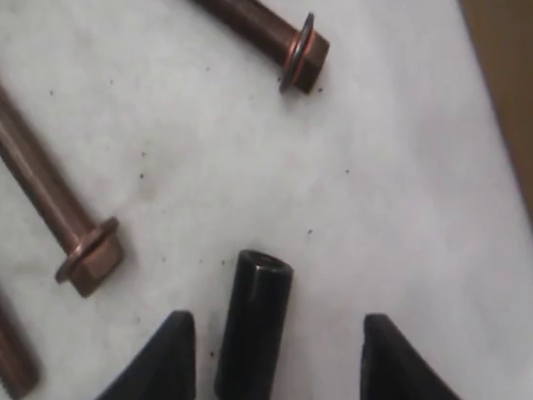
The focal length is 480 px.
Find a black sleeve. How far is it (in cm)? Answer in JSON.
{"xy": [254, 330], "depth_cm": 13.1}
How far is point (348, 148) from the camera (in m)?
0.150
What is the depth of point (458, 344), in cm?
15.5
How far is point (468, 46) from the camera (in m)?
0.154
